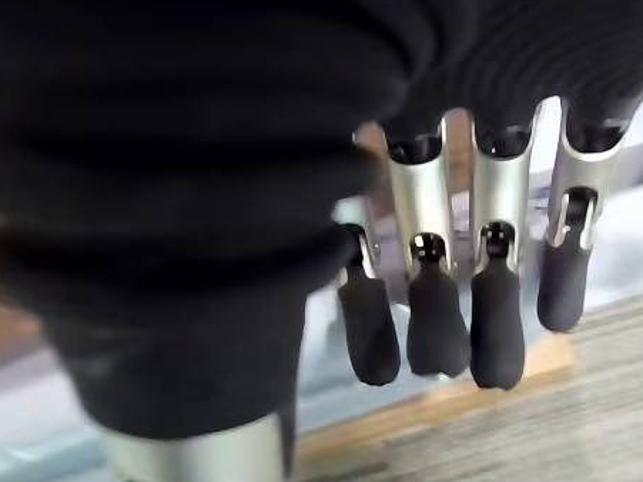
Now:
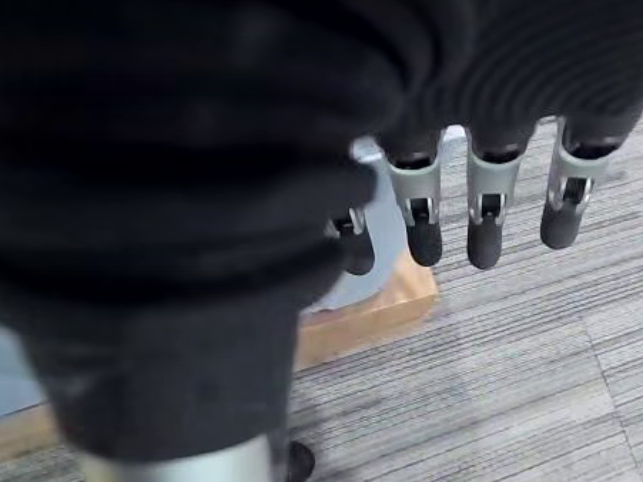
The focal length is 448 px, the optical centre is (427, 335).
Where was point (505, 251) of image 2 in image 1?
[631, 312]
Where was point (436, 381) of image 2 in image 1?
[558, 447]
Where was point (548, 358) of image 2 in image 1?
out of view
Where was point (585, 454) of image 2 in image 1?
out of view
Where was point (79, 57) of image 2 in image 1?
on the gripper
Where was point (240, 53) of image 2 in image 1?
on the gripper
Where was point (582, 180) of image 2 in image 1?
on the gripper
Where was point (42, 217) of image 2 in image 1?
on the gripper
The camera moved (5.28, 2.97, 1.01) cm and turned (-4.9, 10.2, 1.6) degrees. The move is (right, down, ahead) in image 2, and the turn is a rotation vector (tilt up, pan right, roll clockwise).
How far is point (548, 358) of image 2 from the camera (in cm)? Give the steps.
Match in image 1: out of view, so can't triangulate
Estimated depth ~ 65.0 cm
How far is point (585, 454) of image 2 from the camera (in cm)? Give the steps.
Match in image 1: out of view, so can't triangulate
Estimated depth ~ 64.3 cm
